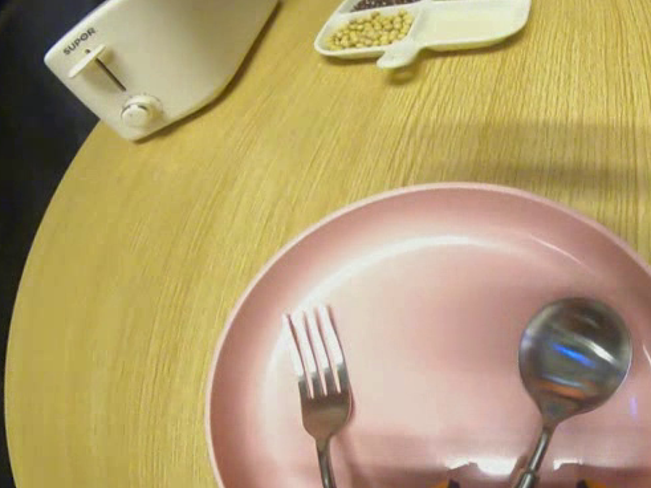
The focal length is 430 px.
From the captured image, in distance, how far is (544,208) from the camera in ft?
0.504

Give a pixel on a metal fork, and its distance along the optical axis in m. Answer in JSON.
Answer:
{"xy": [321, 397], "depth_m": 0.179}

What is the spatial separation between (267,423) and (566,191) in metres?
0.189

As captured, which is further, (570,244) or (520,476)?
(570,244)

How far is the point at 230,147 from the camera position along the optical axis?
30.9 centimetres

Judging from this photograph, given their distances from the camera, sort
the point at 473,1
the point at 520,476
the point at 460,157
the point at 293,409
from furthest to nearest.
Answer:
the point at 473,1 → the point at 460,157 → the point at 293,409 → the point at 520,476

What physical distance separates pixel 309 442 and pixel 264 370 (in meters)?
0.041

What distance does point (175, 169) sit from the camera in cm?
33.1

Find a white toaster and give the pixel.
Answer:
(166, 32)

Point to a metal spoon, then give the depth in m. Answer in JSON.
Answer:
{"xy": [564, 362], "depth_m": 0.129}

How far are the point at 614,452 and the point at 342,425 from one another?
11.2 cm

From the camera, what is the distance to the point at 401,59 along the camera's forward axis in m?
0.252

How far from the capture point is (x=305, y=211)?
0.801 feet

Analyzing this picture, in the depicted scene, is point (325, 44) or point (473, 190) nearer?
point (473, 190)

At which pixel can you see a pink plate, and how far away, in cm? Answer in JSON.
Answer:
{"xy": [405, 257], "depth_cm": 19.1}

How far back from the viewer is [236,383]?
18.4cm

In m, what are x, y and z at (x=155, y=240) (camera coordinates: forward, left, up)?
(0.298, 0.126, 0.008)

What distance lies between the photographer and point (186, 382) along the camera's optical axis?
23.2cm

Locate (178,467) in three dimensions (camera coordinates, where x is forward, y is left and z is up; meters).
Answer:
(0.214, 0.101, -0.133)

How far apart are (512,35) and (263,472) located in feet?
1.107

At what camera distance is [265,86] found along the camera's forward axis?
1.098 feet
